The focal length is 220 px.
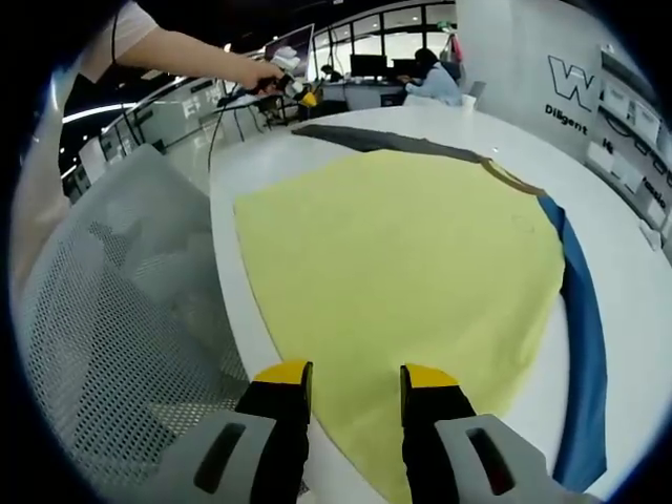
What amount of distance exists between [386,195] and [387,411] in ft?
0.733

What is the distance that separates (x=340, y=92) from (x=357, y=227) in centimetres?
272.3

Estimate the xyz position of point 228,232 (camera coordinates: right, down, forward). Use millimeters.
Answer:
(-147, -37, 244)

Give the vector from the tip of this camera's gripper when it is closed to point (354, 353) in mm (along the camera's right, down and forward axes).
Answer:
(-7, 6, 14)

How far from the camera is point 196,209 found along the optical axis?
270 millimetres

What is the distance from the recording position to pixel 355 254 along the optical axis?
0.659ft

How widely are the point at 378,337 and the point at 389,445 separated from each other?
76mm

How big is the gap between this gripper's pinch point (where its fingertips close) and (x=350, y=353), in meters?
0.019

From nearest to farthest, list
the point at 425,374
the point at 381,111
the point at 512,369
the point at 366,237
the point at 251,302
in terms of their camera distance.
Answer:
the point at 425,374 → the point at 512,369 → the point at 251,302 → the point at 366,237 → the point at 381,111

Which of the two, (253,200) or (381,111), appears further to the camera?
(381,111)

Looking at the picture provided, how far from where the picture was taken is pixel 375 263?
192mm

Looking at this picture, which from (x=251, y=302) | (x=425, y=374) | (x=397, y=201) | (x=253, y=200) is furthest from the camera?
(x=253, y=200)

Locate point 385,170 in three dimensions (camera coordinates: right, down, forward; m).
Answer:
(0.054, -0.131, 0.296)

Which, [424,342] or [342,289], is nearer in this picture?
[424,342]

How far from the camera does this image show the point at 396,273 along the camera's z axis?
18.3 centimetres

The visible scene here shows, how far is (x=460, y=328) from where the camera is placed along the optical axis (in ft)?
0.476

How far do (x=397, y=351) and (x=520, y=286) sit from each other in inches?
5.04

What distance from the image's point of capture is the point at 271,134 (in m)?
0.530

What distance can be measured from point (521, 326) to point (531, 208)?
0.665 feet

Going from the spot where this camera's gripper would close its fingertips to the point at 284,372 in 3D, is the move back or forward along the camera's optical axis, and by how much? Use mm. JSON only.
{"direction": "back", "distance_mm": 35}

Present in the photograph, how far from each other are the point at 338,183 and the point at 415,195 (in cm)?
10.3

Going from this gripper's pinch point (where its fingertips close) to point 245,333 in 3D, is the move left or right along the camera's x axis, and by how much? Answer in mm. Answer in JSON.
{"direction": "left", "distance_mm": 93}

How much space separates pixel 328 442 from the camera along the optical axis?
10.2cm

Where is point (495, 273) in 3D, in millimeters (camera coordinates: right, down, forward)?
(132, 10, 168)

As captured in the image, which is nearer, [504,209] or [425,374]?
[425,374]

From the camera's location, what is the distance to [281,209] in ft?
0.851

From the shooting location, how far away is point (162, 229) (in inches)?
7.15
